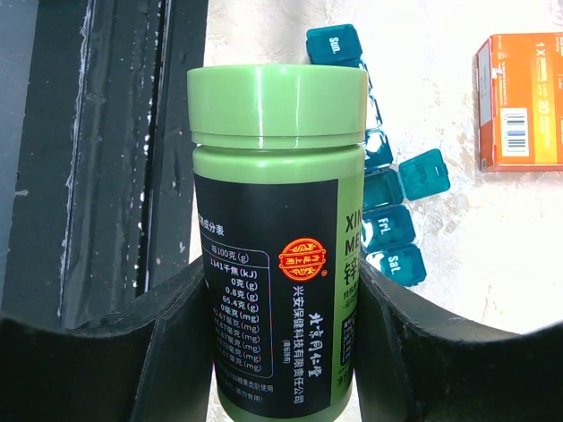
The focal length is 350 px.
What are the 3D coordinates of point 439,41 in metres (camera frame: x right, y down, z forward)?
(0.129, -0.139, 0.285)

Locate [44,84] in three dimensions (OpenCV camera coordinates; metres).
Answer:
(-0.204, -0.109, 0.304)

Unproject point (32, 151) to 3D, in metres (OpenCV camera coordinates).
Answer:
(-0.211, -0.050, 0.299)

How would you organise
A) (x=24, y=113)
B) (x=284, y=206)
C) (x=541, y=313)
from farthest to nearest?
(x=24, y=113) > (x=541, y=313) > (x=284, y=206)

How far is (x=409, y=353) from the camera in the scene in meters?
0.070

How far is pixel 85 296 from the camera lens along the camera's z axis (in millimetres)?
285

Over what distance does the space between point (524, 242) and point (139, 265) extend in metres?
0.303

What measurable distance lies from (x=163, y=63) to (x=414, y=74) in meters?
0.212

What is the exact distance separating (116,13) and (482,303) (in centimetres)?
38.6

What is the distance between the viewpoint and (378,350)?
0.093m

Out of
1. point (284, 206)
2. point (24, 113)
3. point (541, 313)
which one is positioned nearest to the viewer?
point (284, 206)

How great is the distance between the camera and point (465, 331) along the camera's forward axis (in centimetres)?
6.6

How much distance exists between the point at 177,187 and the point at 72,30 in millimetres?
166

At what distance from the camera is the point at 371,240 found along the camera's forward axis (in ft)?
0.820

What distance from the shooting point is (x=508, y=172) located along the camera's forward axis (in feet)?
0.882

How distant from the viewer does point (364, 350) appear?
109 millimetres

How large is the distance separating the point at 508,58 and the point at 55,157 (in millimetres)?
366

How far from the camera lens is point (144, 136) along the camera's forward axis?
29.7 cm

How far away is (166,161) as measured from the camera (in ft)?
0.980

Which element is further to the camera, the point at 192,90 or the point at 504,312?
the point at 504,312

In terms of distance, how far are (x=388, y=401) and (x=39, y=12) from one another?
0.397 m
